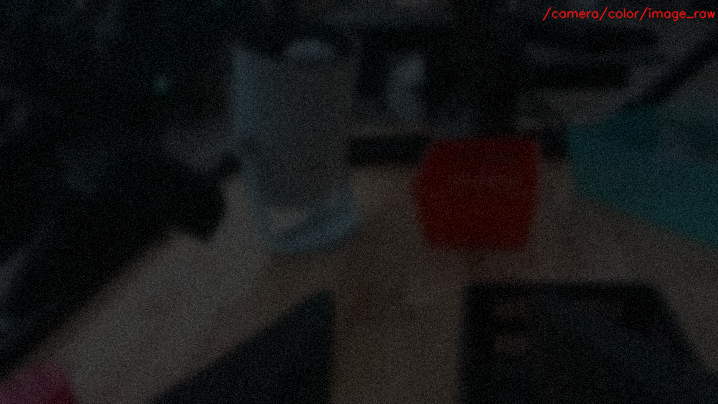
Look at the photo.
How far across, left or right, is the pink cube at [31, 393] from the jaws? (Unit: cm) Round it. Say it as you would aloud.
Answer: Left: twenty-one centimetres
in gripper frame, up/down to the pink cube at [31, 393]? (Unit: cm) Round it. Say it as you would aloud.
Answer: Down: thirteen centimetres
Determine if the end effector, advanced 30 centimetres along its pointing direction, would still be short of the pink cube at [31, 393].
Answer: No
